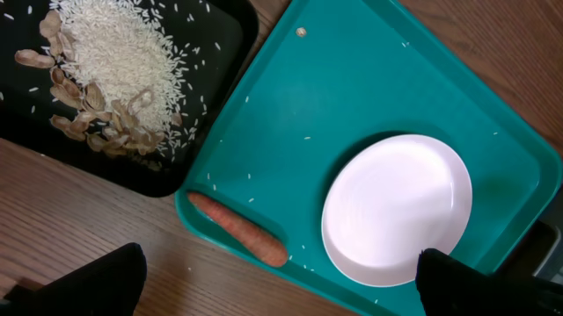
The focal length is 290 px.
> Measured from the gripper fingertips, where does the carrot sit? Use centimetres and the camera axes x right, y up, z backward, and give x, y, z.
-1.9, -5.6, -19.9
